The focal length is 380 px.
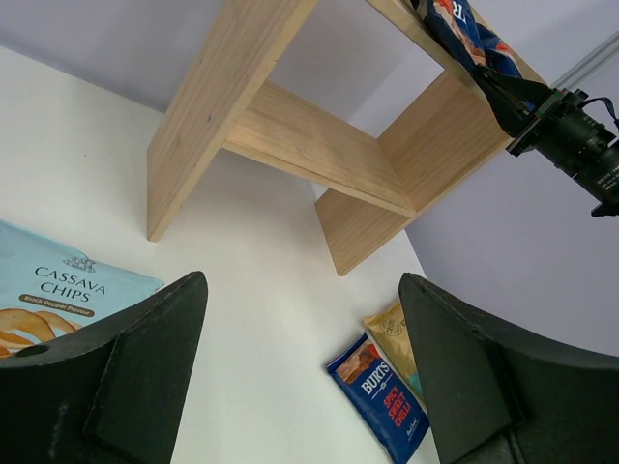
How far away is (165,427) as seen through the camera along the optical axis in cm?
10.6

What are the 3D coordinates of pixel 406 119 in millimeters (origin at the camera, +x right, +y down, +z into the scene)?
(183, -222, 717)

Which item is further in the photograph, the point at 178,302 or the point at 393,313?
the point at 393,313

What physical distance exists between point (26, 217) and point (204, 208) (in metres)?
0.259

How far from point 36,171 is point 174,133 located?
186 mm

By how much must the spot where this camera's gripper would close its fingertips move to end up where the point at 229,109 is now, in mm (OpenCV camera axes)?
(-86, -156, 258)

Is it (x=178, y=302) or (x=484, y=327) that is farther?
(x=178, y=302)

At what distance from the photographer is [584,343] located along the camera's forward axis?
78.2cm

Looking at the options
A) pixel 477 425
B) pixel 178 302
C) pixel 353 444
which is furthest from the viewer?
pixel 353 444

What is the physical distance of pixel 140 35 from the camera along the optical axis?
0.631m

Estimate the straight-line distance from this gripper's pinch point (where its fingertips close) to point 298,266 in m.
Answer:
0.570

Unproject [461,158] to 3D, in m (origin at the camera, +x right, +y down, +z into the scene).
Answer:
(0.246, -0.127, 0.613)

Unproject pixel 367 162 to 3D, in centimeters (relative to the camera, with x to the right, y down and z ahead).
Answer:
(9.7, -12.6, 65.5)

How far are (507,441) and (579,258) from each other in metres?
0.927

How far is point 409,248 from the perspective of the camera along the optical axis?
41.92 inches

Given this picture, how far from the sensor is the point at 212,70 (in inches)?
18.64

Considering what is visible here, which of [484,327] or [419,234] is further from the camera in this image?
[419,234]

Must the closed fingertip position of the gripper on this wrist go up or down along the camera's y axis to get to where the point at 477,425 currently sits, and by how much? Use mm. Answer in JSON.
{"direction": "down", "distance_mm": 24}

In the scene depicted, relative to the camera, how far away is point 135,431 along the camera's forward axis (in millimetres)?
88

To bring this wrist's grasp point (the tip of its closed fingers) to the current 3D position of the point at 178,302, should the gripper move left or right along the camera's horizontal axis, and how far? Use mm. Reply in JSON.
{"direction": "left", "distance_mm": 39}

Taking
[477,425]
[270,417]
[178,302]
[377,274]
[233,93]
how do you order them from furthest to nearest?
1. [377,274]
2. [270,417]
3. [233,93]
4. [178,302]
5. [477,425]

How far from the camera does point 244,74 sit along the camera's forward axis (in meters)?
0.395

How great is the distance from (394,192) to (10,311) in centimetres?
54.3

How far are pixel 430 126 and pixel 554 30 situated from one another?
0.421 metres

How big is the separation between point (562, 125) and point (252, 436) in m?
0.514

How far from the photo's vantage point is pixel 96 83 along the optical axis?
0.677 metres

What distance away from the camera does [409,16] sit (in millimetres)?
367
